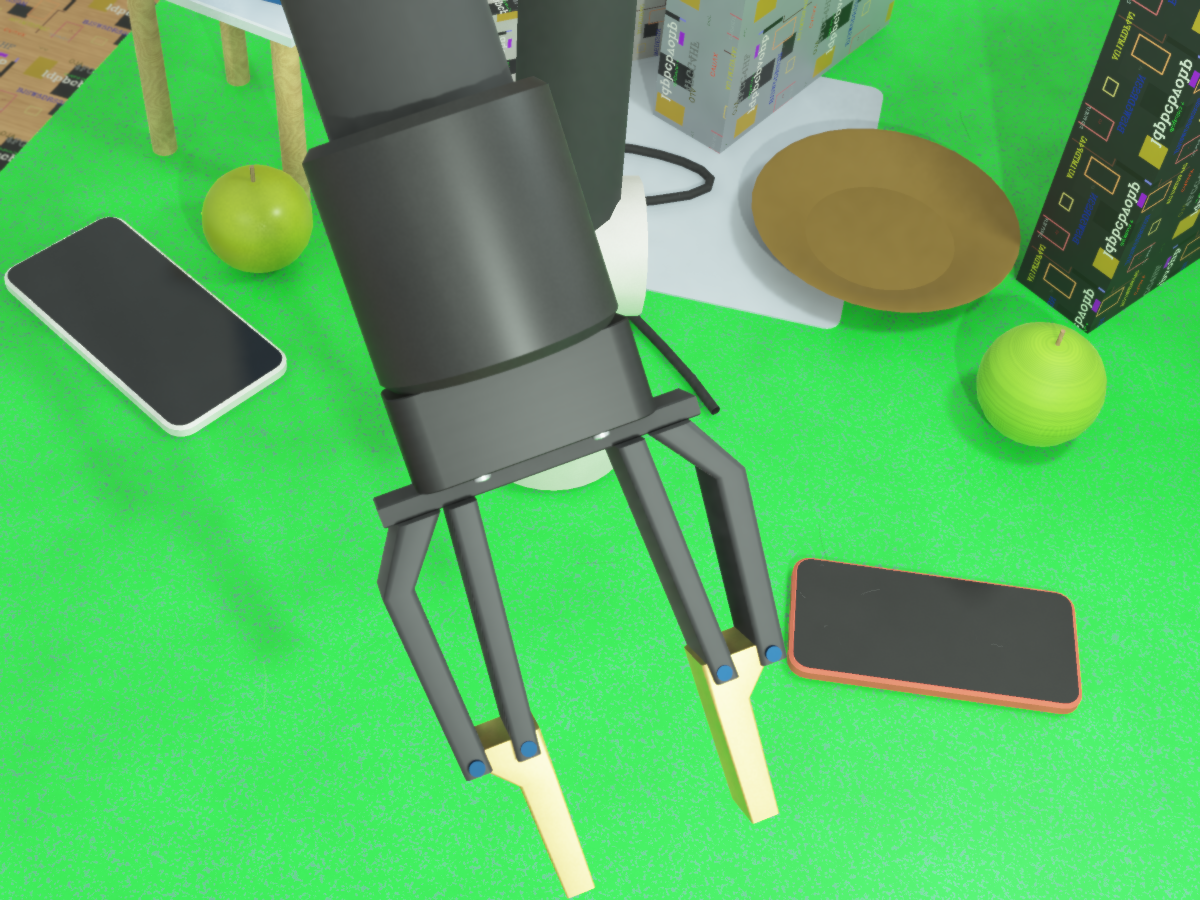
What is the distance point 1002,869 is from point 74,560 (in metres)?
0.46

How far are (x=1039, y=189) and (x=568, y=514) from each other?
0.40 meters

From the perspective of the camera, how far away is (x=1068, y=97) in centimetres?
109.7

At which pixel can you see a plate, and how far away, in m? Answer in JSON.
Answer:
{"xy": [886, 220], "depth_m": 0.996}

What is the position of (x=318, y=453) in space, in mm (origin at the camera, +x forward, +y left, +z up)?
(855, 147, -2)

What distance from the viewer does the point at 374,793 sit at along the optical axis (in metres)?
0.73

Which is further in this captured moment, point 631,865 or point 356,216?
point 631,865

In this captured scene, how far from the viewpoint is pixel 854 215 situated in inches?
39.26

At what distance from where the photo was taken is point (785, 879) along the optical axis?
0.72 m

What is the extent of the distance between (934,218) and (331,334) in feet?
1.22

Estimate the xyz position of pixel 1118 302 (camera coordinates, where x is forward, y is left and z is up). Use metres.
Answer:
(0.953, -0.301, 0.086)

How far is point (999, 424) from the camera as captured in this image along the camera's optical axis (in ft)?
2.87

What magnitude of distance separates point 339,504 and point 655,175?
0.31 m

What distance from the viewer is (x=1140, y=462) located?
2.930 ft

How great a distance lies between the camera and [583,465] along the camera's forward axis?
83.6cm

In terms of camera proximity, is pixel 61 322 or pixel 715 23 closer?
pixel 61 322

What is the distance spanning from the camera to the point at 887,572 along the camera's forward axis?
82.3 cm

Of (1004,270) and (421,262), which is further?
(1004,270)
